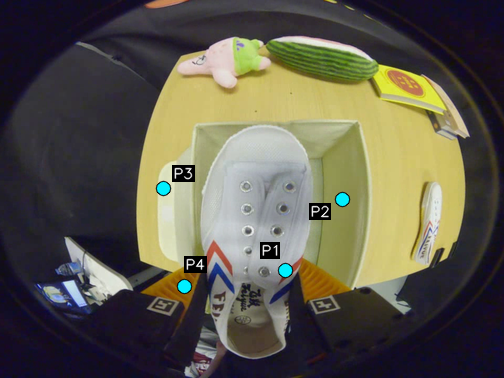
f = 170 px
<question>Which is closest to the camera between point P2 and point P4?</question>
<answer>point P4</answer>
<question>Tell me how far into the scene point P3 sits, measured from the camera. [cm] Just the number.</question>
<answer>34.4</answer>
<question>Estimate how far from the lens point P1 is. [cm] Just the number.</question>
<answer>10.0</answer>
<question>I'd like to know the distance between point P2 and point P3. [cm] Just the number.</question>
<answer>35.0</answer>
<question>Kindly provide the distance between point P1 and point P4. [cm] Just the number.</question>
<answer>7.0</answer>
